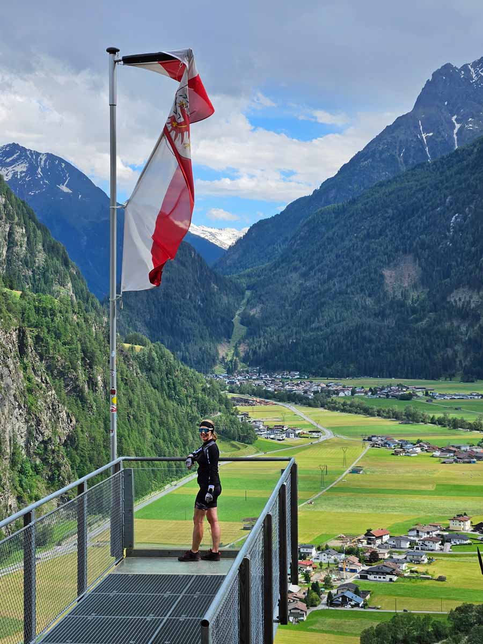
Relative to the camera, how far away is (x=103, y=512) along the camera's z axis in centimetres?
1021

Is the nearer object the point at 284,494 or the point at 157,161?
the point at 284,494

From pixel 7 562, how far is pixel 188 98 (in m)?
7.63

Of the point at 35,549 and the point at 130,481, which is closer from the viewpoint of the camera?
the point at 35,549

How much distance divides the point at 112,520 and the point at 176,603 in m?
2.05

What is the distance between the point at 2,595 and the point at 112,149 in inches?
262

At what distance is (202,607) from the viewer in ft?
28.2

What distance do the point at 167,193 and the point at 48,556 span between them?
18.8 ft

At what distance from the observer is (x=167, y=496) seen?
385 inches

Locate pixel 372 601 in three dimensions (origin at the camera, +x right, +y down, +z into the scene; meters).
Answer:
(11.75, 25.00, 70.81)

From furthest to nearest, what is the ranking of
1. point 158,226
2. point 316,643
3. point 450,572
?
point 450,572
point 316,643
point 158,226

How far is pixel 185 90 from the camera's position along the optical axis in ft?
40.1

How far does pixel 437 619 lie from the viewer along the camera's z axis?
2542 inches

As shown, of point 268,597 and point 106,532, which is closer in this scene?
point 268,597

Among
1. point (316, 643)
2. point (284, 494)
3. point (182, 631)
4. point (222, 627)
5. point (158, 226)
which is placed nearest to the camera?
point (222, 627)

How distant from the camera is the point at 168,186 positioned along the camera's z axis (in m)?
12.0

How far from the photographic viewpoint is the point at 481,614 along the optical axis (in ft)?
203

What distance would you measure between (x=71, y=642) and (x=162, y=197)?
6.56 metres

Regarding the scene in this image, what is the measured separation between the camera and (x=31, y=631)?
8008 millimetres

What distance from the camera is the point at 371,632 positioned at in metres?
58.7

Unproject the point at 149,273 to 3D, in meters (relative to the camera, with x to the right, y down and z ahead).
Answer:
(-1.39, -0.73, 11.95)

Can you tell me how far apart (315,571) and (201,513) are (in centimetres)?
7034

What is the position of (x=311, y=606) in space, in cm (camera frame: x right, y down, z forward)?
(608, 2472, 6869)
